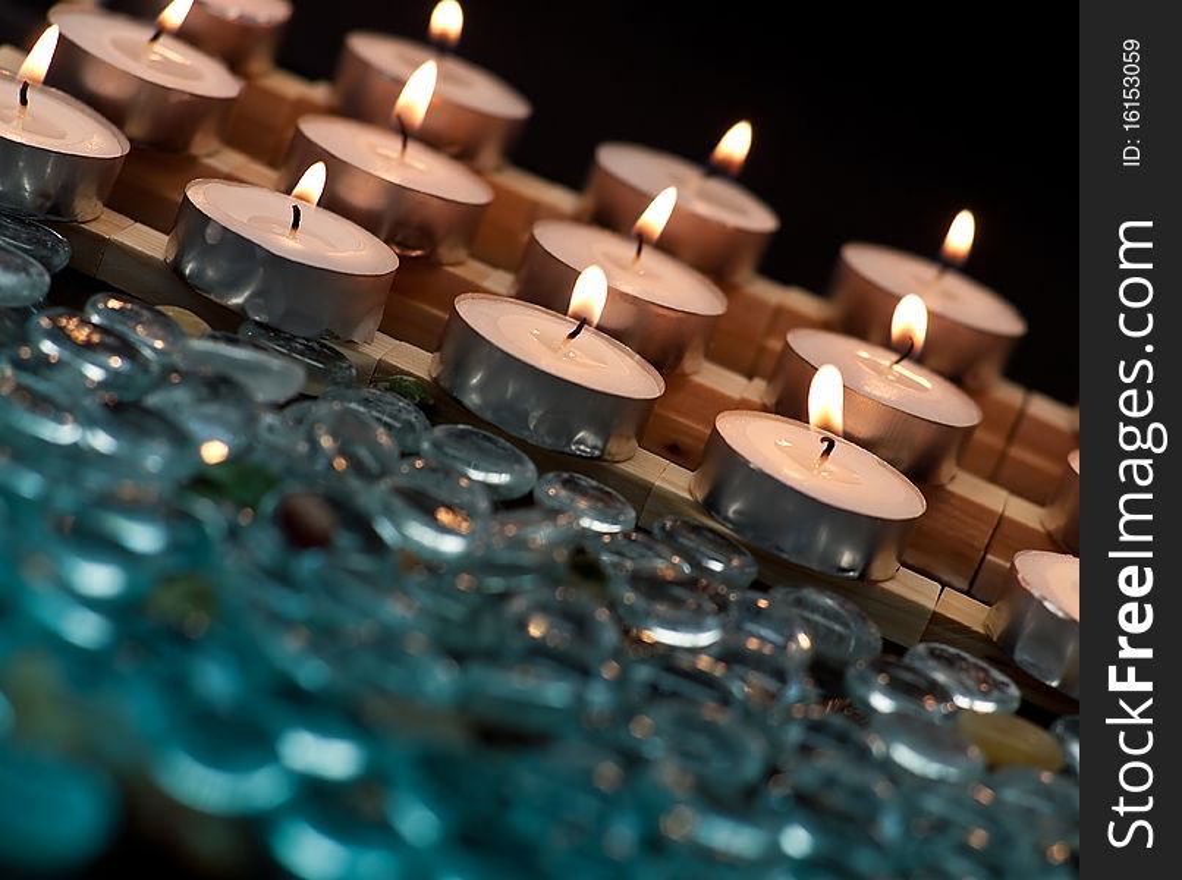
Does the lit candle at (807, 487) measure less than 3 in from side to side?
Yes.
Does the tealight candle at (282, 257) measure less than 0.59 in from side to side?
No.
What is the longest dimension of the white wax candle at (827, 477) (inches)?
1.5 in.
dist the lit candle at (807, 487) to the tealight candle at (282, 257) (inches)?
3.7 in.
